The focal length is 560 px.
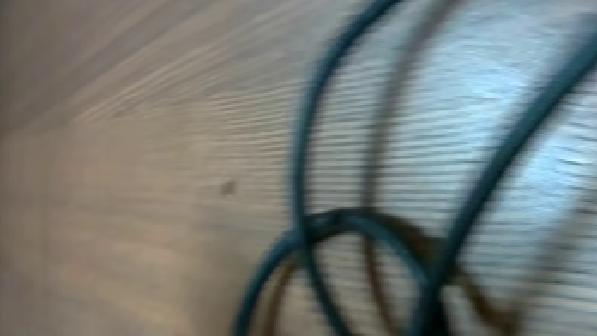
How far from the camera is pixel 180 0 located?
0.799 feet

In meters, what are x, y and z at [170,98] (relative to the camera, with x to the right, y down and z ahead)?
(-0.052, -0.029, 0.247)

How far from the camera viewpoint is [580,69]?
98 mm

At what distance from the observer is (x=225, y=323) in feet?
0.658

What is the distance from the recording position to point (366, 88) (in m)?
0.147

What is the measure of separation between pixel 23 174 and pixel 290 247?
35.0 cm

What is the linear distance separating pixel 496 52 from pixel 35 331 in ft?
1.283

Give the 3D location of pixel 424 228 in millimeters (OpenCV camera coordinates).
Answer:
(30, 14, 128)

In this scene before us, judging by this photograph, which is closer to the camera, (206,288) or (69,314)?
(206,288)

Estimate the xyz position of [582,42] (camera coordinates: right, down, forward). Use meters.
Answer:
(0.053, -0.024, 0.099)

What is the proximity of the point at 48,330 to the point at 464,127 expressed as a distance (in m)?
0.344

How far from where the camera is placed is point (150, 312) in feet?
0.830

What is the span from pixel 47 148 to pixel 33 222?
0.193 feet

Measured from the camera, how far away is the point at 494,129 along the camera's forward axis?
0.114 m

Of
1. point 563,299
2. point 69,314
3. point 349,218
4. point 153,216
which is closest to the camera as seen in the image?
point 563,299

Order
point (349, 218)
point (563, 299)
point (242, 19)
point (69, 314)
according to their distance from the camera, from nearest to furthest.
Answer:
point (563, 299), point (349, 218), point (242, 19), point (69, 314)

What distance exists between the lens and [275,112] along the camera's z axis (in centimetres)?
18.2

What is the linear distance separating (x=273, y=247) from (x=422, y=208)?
60 mm

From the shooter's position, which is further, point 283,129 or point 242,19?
point 242,19

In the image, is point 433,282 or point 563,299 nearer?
point 563,299

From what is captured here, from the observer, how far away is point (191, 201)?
0.741ft

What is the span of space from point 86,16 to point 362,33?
0.807 feet

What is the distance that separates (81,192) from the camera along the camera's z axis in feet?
1.108
